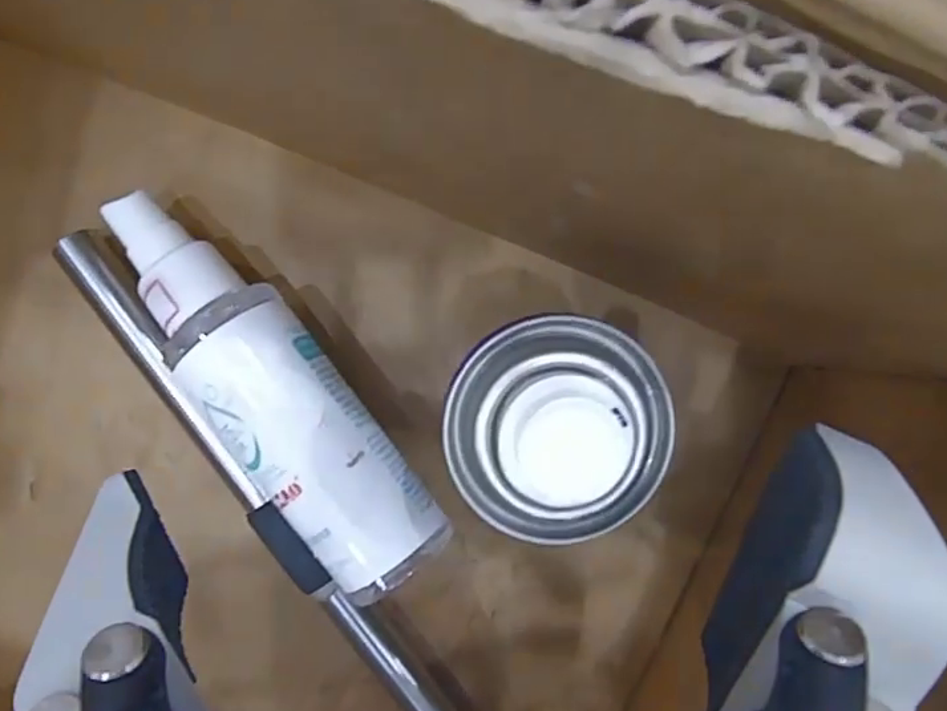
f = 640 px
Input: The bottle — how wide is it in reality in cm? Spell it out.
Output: four centimetres
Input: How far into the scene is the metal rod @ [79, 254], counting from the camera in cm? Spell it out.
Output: twenty centimetres
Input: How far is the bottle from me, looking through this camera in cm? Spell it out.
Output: eighteen centimetres
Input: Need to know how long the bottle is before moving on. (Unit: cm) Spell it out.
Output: fourteen centimetres
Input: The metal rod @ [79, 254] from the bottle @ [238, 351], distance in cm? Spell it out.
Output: seven centimetres
